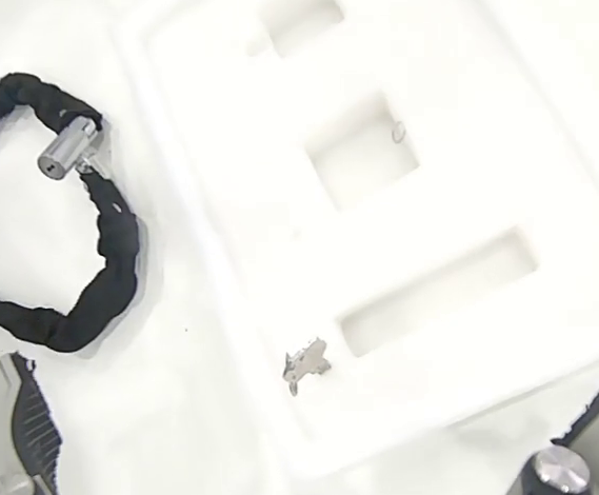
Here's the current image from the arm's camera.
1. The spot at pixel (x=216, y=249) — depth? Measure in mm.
That's 272 mm.
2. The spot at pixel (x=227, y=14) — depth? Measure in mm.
That's 317 mm.
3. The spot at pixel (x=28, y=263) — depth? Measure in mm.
That's 366 mm.
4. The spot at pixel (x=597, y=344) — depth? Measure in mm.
That's 207 mm.
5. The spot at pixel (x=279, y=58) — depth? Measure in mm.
That's 300 mm.
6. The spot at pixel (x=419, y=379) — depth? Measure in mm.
That's 229 mm.
